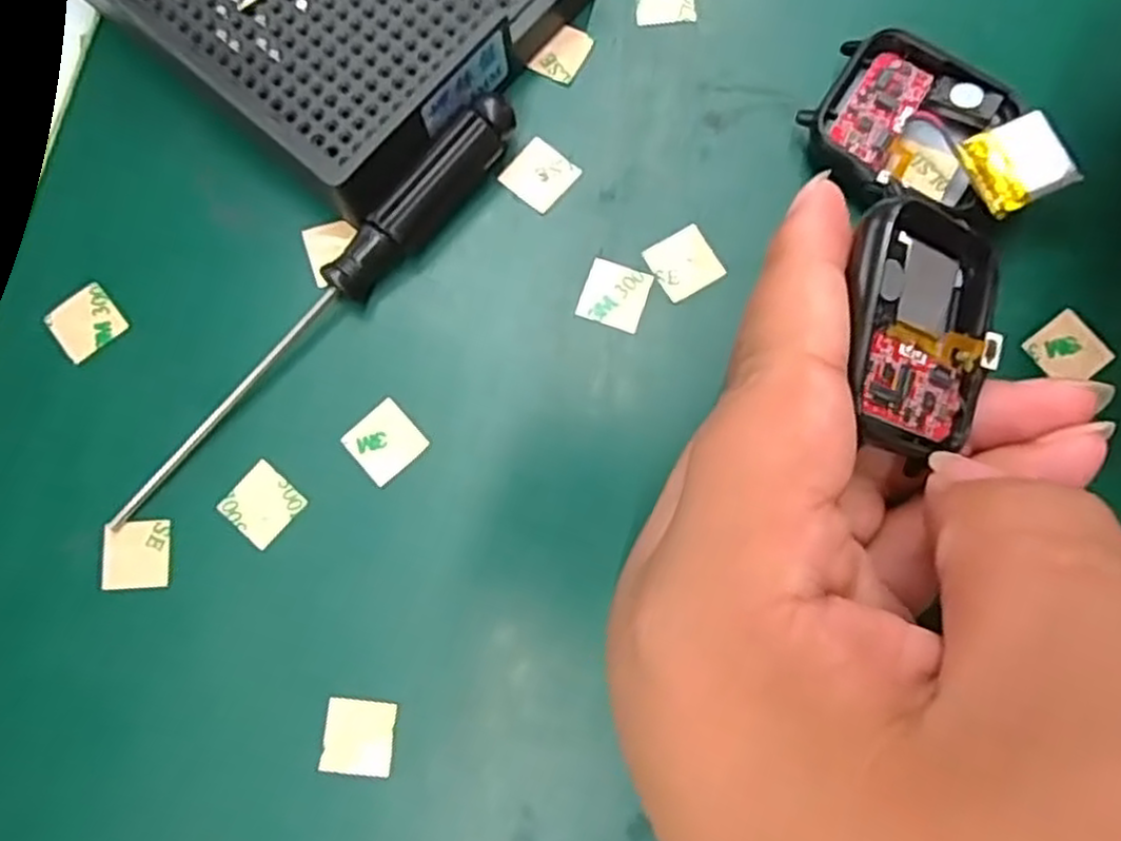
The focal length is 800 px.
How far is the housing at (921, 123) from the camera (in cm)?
18.9
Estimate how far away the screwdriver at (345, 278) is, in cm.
18.4
